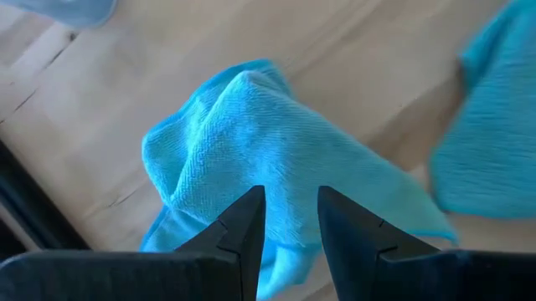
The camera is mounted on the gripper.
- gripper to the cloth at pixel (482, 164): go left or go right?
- Hmm, right.
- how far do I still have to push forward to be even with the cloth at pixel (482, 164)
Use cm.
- Roughly 7.7 cm ahead of the tips.
